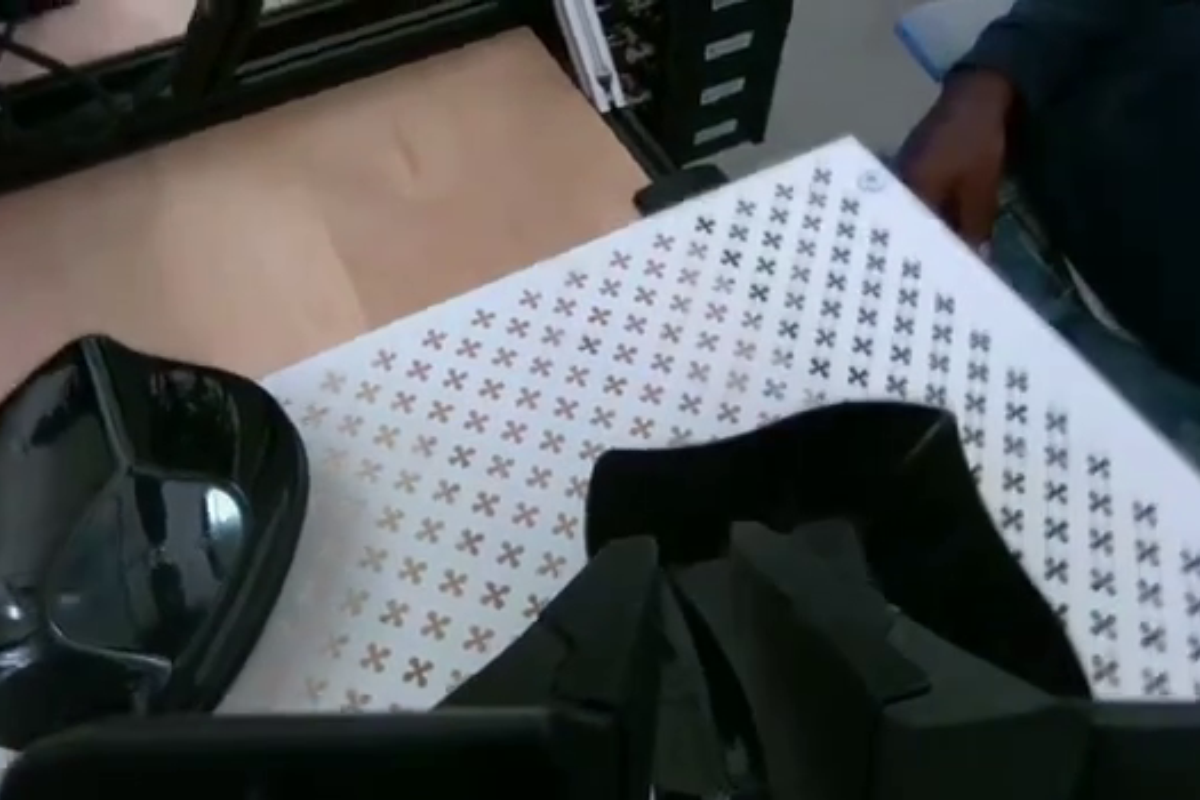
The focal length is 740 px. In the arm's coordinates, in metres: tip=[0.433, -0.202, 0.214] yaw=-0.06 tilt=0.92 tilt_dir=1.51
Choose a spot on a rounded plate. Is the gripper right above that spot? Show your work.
Rounded plate: at (85, 549)
Spot straight below the gripper: (659, 677)
Gap right in the picture ≈ -0.124 m
Gap up in the picture ≈ 0.018 m
Picture right, in the arm's axes = (cos(yaw), sin(yaw)) = (cos(-0.06), sin(-0.06)) = (0.998, -0.060)
Picture up, in the arm's axes = (-sin(yaw), cos(yaw)) = (0.060, 0.998)
Move = gap right · picture right + gap up · picture up = -0.124 · (0.998, -0.060) + 0.018 · (0.060, 0.998) = (-0.123, 0.025) m
New position = tip + move = (0.433, -0.202) + (-0.123, 0.025) = (0.310, -0.177) m
Distance to move = √((-0.123)² + 0.025²) = 0.126 m
Lined up (within 0.02 m)? 0.126 ≥ 0.02, so no
